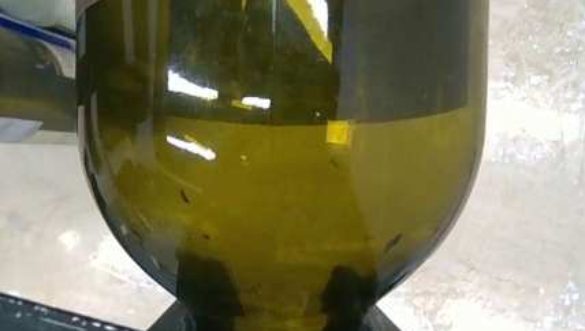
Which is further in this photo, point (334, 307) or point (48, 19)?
point (48, 19)

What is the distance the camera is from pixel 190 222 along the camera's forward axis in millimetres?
96

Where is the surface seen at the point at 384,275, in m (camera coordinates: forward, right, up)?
(0.106, 0.017, -0.020)

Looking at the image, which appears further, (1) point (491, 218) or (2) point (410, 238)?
(1) point (491, 218)

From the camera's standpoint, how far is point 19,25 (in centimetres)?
40.1

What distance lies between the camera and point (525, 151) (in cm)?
47.1

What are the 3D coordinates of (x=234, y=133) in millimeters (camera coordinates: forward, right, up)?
(90, -9, 5)

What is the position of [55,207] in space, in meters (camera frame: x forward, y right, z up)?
(0.537, -0.217, -0.039)

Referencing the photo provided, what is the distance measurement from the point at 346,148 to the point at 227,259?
2.7cm

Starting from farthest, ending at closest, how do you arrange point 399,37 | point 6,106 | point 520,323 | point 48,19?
1. point 520,323
2. point 48,19
3. point 6,106
4. point 399,37

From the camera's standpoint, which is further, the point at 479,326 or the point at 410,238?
the point at 479,326

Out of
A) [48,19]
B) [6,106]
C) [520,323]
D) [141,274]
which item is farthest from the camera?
[141,274]

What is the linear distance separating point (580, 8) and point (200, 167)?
0.453m

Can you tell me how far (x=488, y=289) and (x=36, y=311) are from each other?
40.5 centimetres

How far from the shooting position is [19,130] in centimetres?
38.0

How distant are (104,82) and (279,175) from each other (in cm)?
3.3

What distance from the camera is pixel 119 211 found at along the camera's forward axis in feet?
0.341

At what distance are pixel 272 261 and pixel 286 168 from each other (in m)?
0.016

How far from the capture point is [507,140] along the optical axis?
473mm

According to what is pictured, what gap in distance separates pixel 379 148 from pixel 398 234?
1.7 cm

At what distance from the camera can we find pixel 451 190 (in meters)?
0.107

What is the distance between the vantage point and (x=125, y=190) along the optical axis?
0.327ft

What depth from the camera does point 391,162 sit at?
95 millimetres
